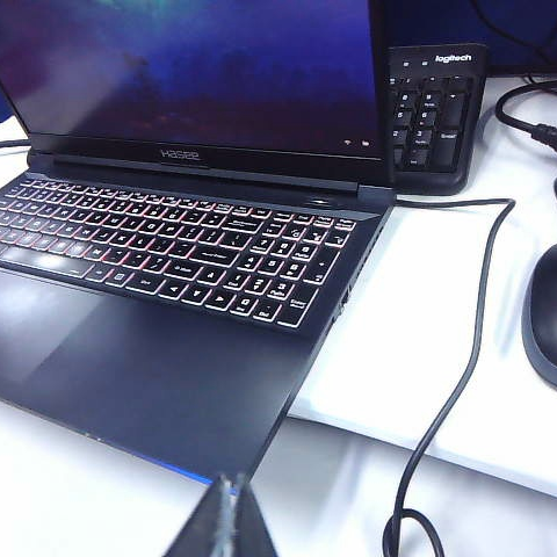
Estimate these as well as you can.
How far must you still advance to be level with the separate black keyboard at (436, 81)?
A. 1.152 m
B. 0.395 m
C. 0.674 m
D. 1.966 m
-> B
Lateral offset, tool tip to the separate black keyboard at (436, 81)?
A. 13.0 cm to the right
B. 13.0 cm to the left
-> A
